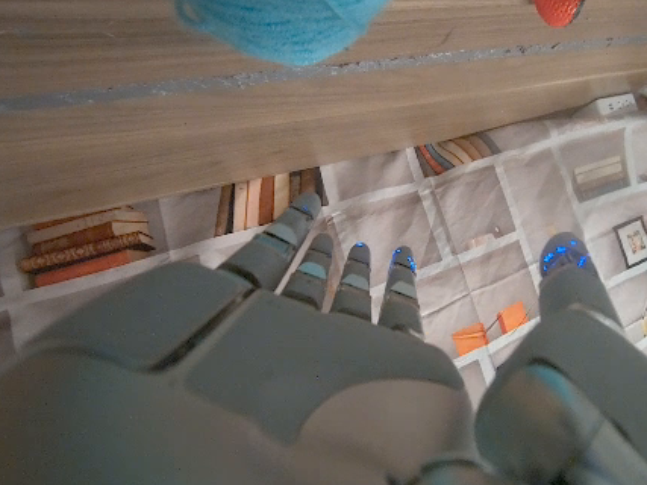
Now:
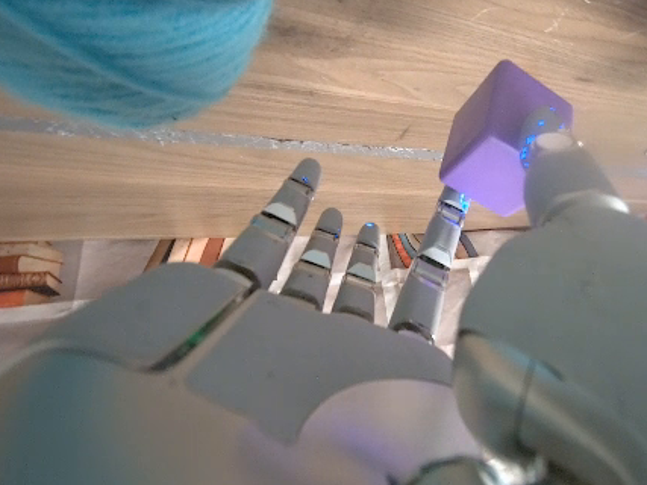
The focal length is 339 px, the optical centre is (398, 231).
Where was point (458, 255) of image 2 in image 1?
[482, 154]
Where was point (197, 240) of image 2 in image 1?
[253, 181]
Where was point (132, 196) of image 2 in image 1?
[206, 146]
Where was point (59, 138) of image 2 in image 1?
[158, 99]
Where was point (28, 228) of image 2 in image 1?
[116, 194]
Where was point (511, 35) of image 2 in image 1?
out of view
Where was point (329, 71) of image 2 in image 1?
out of view
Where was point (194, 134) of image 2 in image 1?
[268, 73]
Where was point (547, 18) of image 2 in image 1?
out of view
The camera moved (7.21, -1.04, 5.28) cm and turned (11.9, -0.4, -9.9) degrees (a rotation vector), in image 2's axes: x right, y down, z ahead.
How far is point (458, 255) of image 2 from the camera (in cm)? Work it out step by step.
Same point in image 1: (482, 154)
Lens distortion: small
With the camera's turn undone = (482, 154) rotated by (-11.9, 0.4, 9.9) degrees = (489, 241)
Shift in x = 489 - 458 = 31 px
Pixels from centre = 489 - 398 = 91 px
Depth = (focal length * move right - pixels from centre * move ahead) / shift = (339 * 7.21 - 91 * 5.28) / 31 = (2444.19 - 480.48) / 31 = 1963.71 / 31 = 63.3 cm
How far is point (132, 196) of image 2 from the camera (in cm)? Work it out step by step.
Same point in image 1: (206, 146)
Lens distortion: small
With the camera's turn undone = (206, 146) rotated by (-11.9, 0.4, 9.9) degrees = (227, 188)
Shift in x = 227 - 132 = 95 px
Pixels from centre = 227 - 398 = -171 px
Depth = (focal length * move right - pixels from centre * move ahead) / shift = (339 * 7.21 - (-171) * 5.28) / 95 = (2444.19 - (-902.88)) / 95 = 3347.07 / 95 = 35.2 cm
